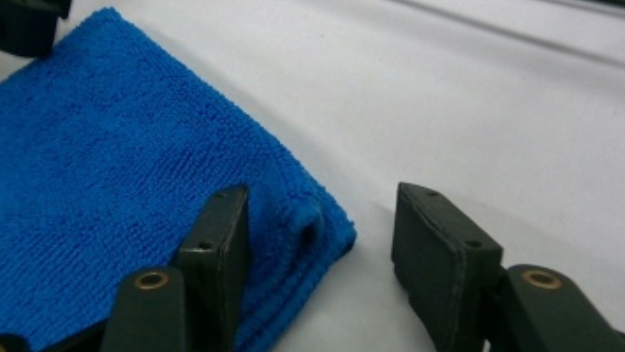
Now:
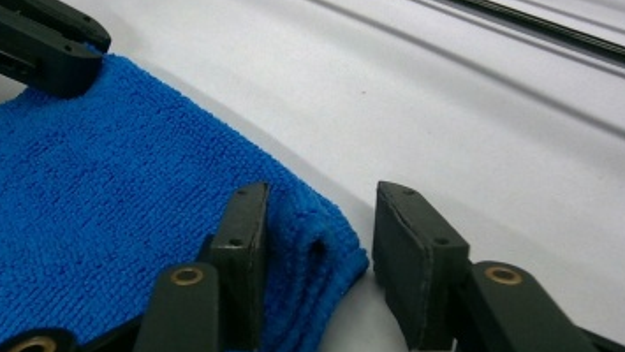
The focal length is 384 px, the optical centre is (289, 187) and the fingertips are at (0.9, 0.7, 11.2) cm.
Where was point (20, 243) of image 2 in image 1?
[30, 198]
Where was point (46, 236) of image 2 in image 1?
[54, 193]
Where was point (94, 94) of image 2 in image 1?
[99, 56]
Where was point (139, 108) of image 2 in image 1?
[144, 74]
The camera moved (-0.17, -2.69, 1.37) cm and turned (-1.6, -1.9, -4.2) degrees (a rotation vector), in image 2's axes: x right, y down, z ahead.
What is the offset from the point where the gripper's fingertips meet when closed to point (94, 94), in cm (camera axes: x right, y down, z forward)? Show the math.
Match in image 1: (99, 56)
Lens distortion: small
With the camera's turn undone = (99, 56) rotated by (1.6, 1.9, 4.2) degrees = (123, 33)
Disparity in y = 33 − 94 = -61 px
Pixels from centre = 33 − 187 = -154 px
Depth = (focal length × move down − pixels from centre × move ahead) ÷ disparity = (384 × (-2.69) − (-154) × 1.37) ÷ (-61) = (-1032.96 − (-210.98)) ÷ (-61) = -821.98 ÷ (-61) = 13.5 cm
Right of the camera = (x − centre x) × depth ÷ focal length = (94 − 289) × 13.5 ÷ 384 = -6.9 cm
Down from the camera = (y − centre y) × depth ÷ focal length = (94 − 187) × 13.5 ÷ 384 = -3.3 cm
Offset = (right, down, depth) − fingertips = (-6.9, -3.3, 13.5) − (0.9, 0.7, 11.2) = (-7.8, -4.0, 2.3) cm
Between the fingers? no
